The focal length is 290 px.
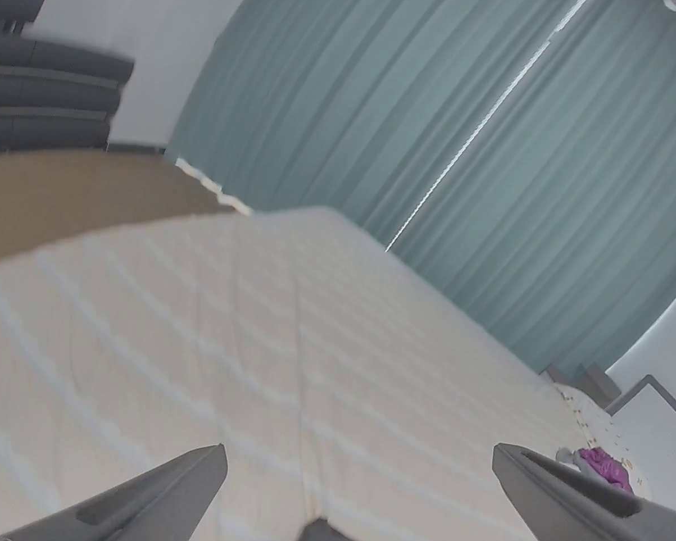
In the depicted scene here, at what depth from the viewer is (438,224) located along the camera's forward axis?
150.8 centimetres

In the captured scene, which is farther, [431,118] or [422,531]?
[431,118]

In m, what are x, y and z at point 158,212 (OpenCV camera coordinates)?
(-0.816, -0.283, 1.229)

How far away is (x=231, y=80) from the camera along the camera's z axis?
5.283ft

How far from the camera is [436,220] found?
59.33 inches

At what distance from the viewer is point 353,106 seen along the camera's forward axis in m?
1.48

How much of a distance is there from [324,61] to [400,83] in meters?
0.44

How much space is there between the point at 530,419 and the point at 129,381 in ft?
3.22

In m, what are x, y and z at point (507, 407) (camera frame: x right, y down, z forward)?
(0.478, 0.377, 0.681)

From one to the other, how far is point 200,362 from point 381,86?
5.213 ft

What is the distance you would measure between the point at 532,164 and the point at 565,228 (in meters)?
0.39

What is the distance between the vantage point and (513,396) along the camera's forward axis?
778 millimetres

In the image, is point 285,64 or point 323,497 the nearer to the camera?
point 323,497

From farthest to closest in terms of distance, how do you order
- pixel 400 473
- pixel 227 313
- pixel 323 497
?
pixel 227 313 → pixel 400 473 → pixel 323 497

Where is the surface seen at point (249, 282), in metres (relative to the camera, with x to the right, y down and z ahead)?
(-0.148, 0.019, 0.480)

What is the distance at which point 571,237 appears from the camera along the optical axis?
4.302 feet

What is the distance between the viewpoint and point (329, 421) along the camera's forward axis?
33.3 cm

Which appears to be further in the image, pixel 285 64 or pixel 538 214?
pixel 285 64

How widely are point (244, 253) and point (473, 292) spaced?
1.38m

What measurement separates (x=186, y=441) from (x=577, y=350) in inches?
82.32

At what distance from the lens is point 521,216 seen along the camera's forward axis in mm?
1373

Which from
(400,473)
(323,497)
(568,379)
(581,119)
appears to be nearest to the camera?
(323,497)

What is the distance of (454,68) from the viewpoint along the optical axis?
1.28 meters
